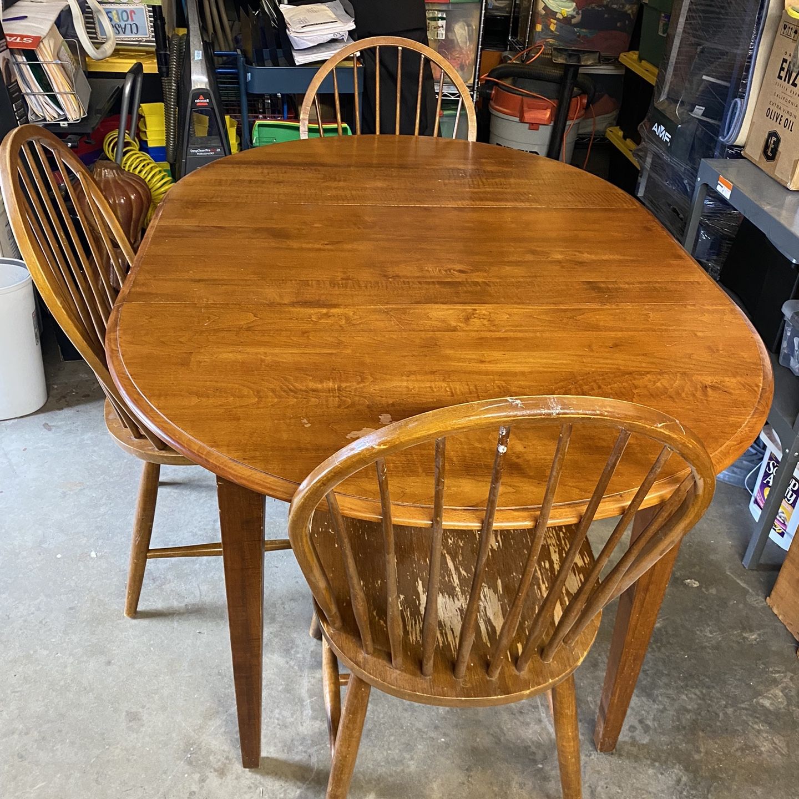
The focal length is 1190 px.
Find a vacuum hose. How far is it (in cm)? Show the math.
Position in the image: (172, 92)
Edge pixels: (168, 161), (176, 34)
Size in pixels = sqrt((176 - 168)**2 + (161 - 34)**2) = 127 px
Actual size ~ 40.4 cm
Depth = focal length * actual size / size in pixels = 1190 * 40.4 / 127 = 378.6 cm
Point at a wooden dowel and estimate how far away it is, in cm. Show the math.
Position in the image: (531, 556)
Edge pixels: (493, 678), (570, 424)
Size in pixels = sqrt((570 - 493)**2 + (678 - 424)**2) = 265 px
Actual size ~ 46.8 cm
Depth = focal length * actual size / size in pixels = 1190 * 46.8 / 265 = 210.2 cm
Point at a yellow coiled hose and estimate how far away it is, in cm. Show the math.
Position in the image: (140, 168)
Edge pixels: (110, 132), (163, 196)
Size in pixels = sqrt((163 - 110)**2 + (196 - 132)**2) = 83 px
Actual size ~ 25.6 cm
Depth = focal length * actual size / size in pixels = 1190 * 25.6 / 83 = 367.0 cm
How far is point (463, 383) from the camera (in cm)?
223.7
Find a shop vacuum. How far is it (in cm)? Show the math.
Position in the image: (539, 103)
Edge pixels: (481, 140), (597, 61)
Size in pixels = sqrt((597 - 481)**2 + (140 - 61)**2) = 140 px
Actual size ~ 49.2 cm
Depth = focal length * actual size / size in pixels = 1190 * 49.2 / 140 = 418.2 cm
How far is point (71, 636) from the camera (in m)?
2.716
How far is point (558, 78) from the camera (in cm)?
407.6
